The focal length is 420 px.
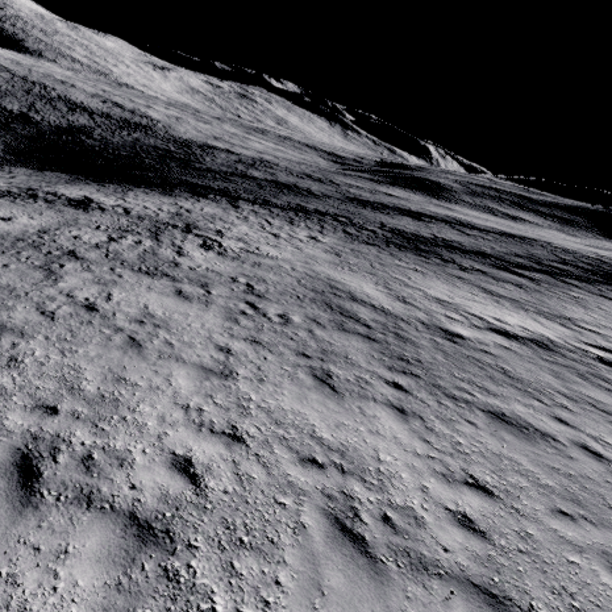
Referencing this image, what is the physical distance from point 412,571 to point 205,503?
265 centimetres

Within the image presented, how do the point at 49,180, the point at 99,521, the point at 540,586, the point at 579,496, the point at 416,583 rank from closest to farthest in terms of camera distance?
the point at 99,521, the point at 416,583, the point at 540,586, the point at 579,496, the point at 49,180

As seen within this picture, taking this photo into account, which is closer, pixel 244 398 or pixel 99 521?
pixel 99 521

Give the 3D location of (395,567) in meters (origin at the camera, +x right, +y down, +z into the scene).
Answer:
(1.07, 3.16, 5.00)

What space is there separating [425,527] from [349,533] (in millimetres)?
1203

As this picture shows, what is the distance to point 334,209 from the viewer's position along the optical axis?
46.1 meters

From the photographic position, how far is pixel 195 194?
4187 cm

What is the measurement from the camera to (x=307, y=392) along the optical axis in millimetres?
8635

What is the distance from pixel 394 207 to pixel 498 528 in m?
52.2

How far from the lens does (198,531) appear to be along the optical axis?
475cm

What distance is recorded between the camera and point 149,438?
19.9 ft

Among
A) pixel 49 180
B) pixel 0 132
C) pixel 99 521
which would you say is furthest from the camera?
pixel 0 132

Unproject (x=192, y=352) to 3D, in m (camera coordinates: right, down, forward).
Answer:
(-2.54, 1.04, 9.19)

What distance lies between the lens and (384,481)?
21.4ft

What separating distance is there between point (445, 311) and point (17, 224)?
61.5 ft

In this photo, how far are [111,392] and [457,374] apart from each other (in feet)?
29.0

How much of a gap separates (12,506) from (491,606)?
559 cm

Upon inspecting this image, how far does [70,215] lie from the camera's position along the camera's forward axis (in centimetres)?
2199

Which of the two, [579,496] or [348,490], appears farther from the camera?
[579,496]

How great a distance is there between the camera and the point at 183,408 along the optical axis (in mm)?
7021

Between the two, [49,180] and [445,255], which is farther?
[49,180]

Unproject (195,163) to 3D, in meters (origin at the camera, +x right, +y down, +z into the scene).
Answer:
(-16.36, -20.69, 61.86)

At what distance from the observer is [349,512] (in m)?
5.67
